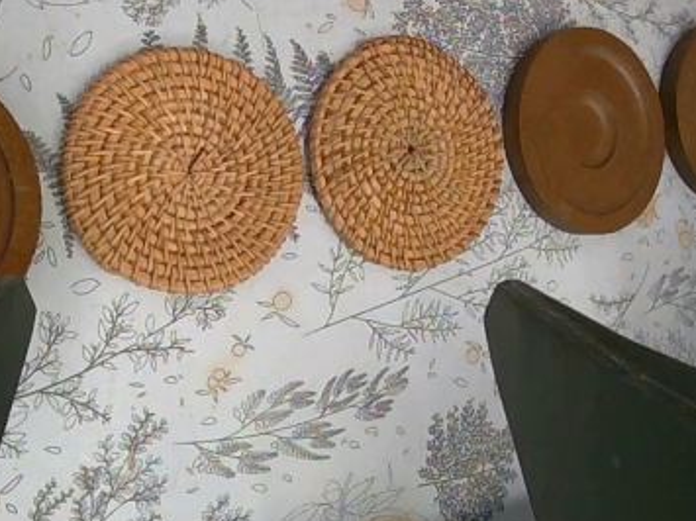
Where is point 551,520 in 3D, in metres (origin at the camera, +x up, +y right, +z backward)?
(-0.040, 0.031, -0.125)

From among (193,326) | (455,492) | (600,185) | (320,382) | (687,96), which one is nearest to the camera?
(193,326)

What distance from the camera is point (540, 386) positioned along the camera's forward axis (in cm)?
12.8

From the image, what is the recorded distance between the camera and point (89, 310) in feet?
0.917

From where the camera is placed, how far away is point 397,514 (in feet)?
1.166

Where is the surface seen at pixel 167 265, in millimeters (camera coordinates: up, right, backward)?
(-2, -69, -289)

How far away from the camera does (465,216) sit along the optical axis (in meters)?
0.367

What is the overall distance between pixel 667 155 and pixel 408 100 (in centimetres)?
18.7

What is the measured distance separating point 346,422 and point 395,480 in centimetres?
3.9

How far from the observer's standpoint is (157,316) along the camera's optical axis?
0.294 metres

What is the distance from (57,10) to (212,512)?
0.204m

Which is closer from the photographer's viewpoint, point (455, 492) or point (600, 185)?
point (455, 492)

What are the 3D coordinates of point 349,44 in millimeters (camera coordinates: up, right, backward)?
(97, 1, -338)

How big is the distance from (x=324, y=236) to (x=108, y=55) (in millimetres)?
118

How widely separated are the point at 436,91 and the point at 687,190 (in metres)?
0.193

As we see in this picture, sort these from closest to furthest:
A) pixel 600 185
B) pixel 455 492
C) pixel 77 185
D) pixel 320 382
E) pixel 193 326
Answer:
pixel 77 185, pixel 193 326, pixel 320 382, pixel 455 492, pixel 600 185

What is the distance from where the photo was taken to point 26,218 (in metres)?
0.256

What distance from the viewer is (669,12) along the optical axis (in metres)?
0.454

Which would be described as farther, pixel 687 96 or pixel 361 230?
pixel 687 96

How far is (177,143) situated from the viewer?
11.44 inches

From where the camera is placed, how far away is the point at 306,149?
32.7cm

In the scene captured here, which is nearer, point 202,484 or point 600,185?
point 202,484

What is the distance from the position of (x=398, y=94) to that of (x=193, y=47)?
0.100 meters
